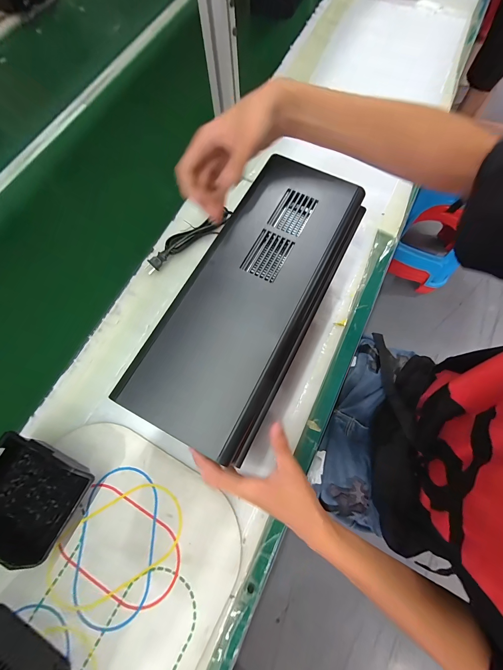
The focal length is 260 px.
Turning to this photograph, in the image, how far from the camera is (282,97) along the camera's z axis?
0.932 ft

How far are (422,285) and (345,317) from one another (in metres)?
1.005

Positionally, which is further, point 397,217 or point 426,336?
point 426,336

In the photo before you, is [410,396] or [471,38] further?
[471,38]

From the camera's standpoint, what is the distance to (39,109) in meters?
0.945

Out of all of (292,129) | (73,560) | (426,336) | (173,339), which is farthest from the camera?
(426,336)

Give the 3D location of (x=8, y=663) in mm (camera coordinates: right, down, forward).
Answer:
(-271, 366, 295)

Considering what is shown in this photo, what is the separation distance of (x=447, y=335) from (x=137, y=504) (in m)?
1.413

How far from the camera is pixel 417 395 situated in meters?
0.462

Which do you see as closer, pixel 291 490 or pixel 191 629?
pixel 291 490

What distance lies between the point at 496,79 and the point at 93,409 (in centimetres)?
214.1

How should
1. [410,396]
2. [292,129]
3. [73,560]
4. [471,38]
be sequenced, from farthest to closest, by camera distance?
1. [471,38]
2. [410,396]
3. [73,560]
4. [292,129]

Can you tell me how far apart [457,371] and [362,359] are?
0.179 meters

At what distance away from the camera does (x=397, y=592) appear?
0.286 m

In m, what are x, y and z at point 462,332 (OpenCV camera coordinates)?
(0.995, -0.012, 1.246)

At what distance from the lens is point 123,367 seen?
1.485 feet

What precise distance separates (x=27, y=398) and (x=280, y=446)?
1.449ft

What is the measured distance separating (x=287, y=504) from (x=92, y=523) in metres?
0.293

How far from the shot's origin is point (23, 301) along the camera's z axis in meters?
0.514

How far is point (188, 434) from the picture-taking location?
0.236 m

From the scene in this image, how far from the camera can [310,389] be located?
1.442 ft

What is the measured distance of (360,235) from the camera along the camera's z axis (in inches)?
20.83

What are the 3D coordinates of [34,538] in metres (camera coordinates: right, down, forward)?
(-0.292, 0.274, 0.356)
